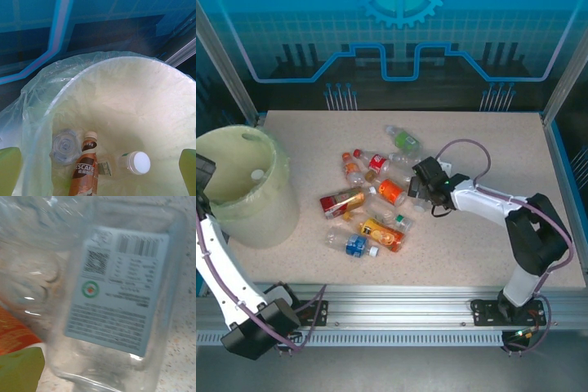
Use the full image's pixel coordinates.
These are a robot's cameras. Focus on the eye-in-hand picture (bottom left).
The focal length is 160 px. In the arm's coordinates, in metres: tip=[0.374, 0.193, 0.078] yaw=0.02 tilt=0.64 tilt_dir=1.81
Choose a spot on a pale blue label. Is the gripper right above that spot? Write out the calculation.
Pale blue label: at (119, 286)
Spot straight below the gripper: (125, 351)
Offset right in the image ≈ -0.003 m
Offset up in the image ≈ 0.043 m
Image right, in the arm's axes = (cos(yaw), sin(yaw)) = (cos(0.02), sin(0.02)) = (1.000, 0.020)
Image up, in the arm's axes = (-sin(yaw), cos(yaw)) = (-0.020, 1.000)
Move = offset right × image right + offset up × image up = -0.003 × (1.000, 0.020) + 0.043 × (-0.020, 1.000) = (-0.004, 0.043) m
Target = tip + move = (0.374, 0.193) + (-0.004, 0.043) = (0.370, 0.236) m
Length of the move = √((-0.004)² + 0.043²) = 0.043 m
Lined up (within 0.02 m)? 0.043 ≥ 0.02, so no
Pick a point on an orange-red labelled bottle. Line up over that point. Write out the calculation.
Orange-red labelled bottle: at (5, 331)
Spot straight below the gripper: (125, 351)
Offset right in the image ≈ -0.100 m
Offset up in the image ≈ 0.012 m
Image right, in the arm's axes = (cos(yaw), sin(yaw)) = (cos(0.02), sin(0.02)) = (1.000, 0.020)
Image up, in the arm's axes = (-sin(yaw), cos(yaw)) = (-0.020, 1.000)
Move = offset right × image right + offset up × image up = -0.100 × (1.000, 0.020) + 0.012 × (-0.020, 1.000) = (-0.100, 0.010) m
Target = tip + move = (0.374, 0.193) + (-0.100, 0.010) = (0.274, 0.203) m
Length of the move = √((-0.100)² + 0.010²) = 0.100 m
Lined up to begin with (within 0.02 m)? 0.100 ≥ 0.02, so no
